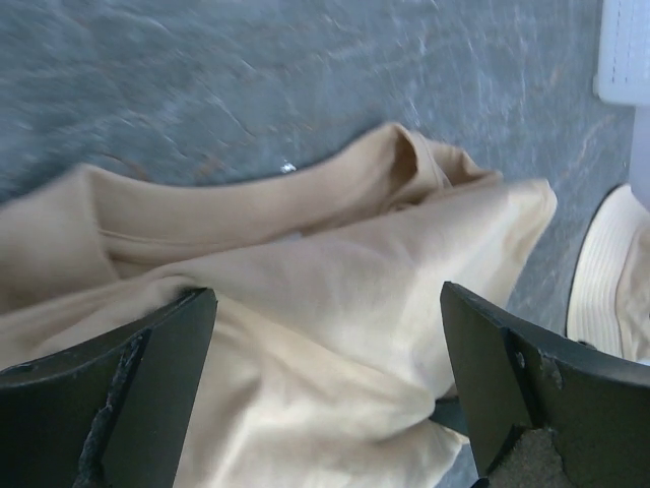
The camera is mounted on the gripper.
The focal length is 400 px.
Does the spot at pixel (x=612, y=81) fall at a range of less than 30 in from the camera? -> Yes.
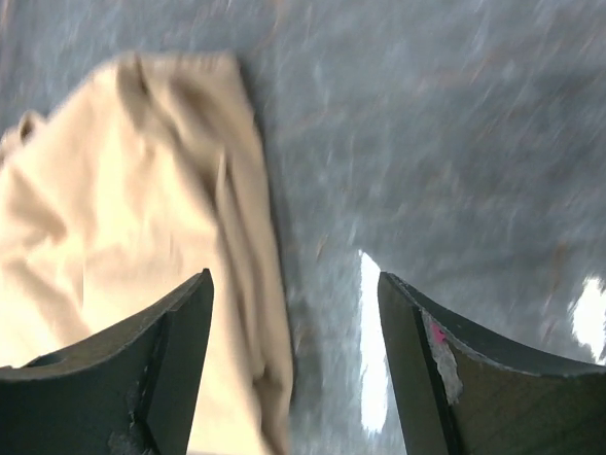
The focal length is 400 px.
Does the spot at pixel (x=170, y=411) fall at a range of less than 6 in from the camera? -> Yes.
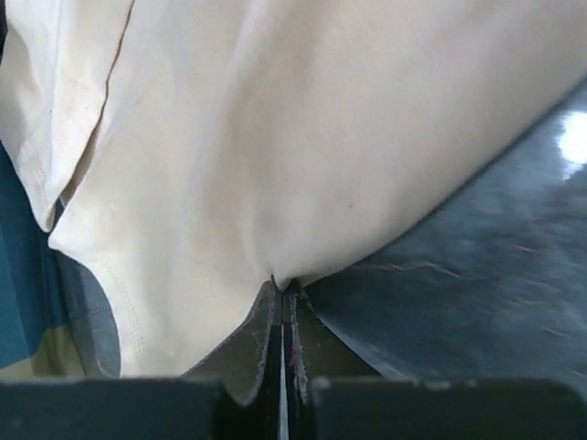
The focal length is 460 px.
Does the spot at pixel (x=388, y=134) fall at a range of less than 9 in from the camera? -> Yes.
